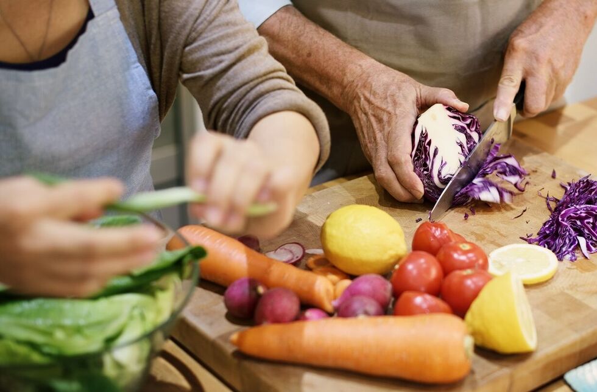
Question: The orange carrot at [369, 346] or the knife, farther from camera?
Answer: The knife

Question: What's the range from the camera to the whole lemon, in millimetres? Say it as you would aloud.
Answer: Nine hundred forty-five millimetres

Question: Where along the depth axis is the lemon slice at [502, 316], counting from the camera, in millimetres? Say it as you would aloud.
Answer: Eight hundred fifty-one millimetres

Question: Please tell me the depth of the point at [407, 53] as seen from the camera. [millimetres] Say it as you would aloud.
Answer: One thousand two hundred fifty-four millimetres

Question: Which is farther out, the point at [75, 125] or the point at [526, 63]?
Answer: The point at [526, 63]

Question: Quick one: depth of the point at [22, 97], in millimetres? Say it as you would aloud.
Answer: Nine hundred nineteen millimetres

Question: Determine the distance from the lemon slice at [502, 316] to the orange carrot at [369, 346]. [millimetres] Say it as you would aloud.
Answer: One hundred ten millimetres

